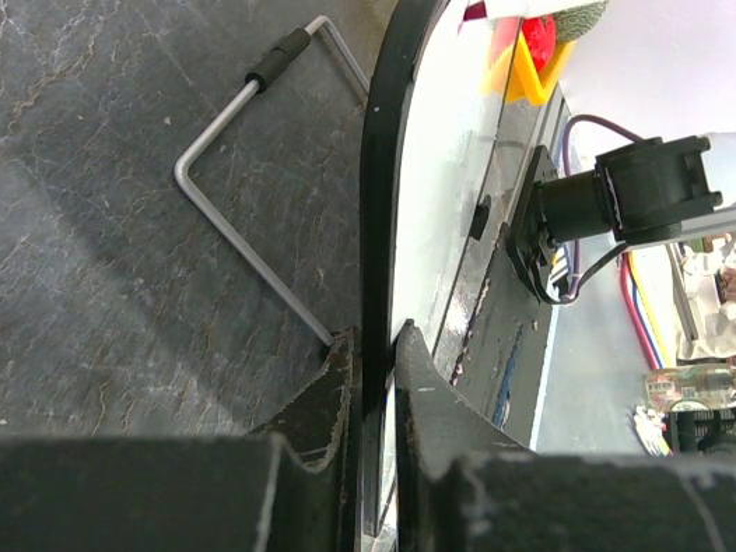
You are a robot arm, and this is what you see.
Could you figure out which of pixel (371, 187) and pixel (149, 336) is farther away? pixel (149, 336)
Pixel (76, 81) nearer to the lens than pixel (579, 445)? Yes
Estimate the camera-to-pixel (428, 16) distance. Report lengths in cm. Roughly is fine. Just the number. 9
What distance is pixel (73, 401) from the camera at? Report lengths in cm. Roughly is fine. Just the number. 16
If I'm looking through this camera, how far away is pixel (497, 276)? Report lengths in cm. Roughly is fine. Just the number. 44
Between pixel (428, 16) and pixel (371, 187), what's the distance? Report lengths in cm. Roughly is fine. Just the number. 3
